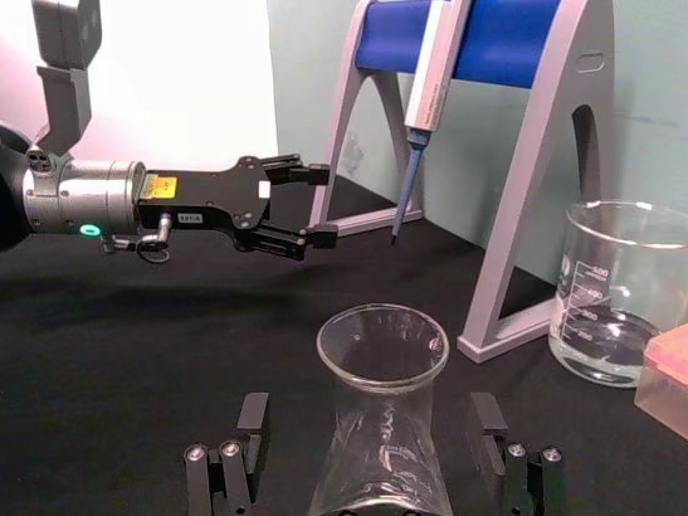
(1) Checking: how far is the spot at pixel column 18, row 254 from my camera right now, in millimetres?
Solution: It's roughly 588 millimetres from the lens.
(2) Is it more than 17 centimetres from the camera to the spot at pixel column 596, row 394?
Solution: Yes.
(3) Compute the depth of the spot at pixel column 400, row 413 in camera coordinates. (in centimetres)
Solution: Around 15.6 centimetres.
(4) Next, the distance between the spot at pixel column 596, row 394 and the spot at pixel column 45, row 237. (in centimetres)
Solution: It's about 64.3 centimetres.
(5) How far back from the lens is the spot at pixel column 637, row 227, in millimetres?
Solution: Looks like 374 millimetres.
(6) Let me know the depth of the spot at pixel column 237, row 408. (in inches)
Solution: I'd estimate 13.7 inches.
